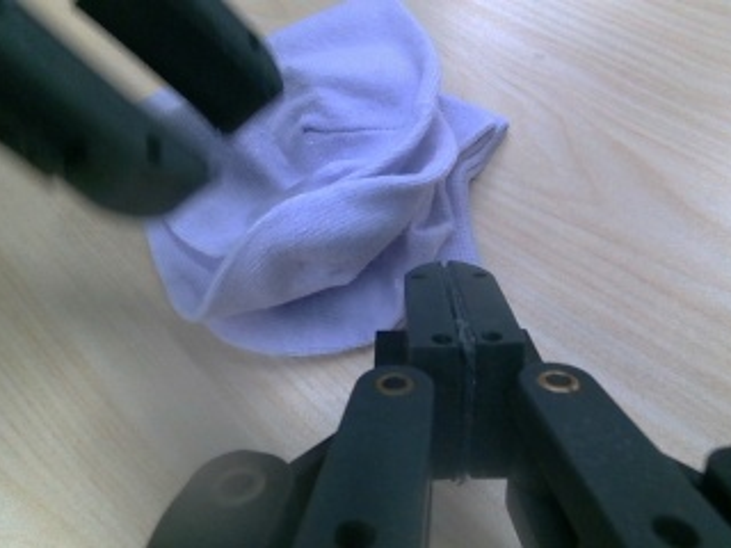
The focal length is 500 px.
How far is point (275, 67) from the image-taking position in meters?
0.11

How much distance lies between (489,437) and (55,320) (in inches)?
4.90

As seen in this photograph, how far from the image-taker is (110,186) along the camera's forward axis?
0.08m

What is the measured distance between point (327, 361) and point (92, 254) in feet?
0.27

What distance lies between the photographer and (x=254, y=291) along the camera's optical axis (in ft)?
0.30

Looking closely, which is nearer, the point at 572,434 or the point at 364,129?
the point at 572,434

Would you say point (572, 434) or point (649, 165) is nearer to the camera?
point (572, 434)

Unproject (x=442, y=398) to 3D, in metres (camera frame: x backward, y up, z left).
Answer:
(-0.064, -0.016, -0.010)

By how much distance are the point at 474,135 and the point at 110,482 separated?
0.13m

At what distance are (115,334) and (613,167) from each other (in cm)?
14.9

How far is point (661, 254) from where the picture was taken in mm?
128

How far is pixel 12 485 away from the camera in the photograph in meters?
0.12

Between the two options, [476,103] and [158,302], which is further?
[476,103]

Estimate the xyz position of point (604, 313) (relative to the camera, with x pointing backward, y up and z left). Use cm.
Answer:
(-12.2, -1.0, -6.1)

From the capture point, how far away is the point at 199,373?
4.99 inches

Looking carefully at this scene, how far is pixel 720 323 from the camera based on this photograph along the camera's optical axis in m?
0.12

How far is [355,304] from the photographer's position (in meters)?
0.11
